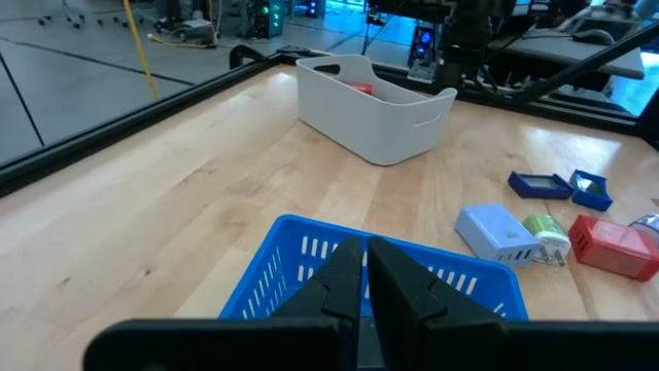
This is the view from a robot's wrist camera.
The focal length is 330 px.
Q: is point (355,227) behind point (93,35) depth-wise
A: No
Q: In three-dimensional space, how far apart are point (115,79) and point (68,54)? A rough figure will do.
A: Around 37 inches
Q: Tell me the distance from the viewpoint to point (68,54). A rough figure will do.
A: Around 131 inches
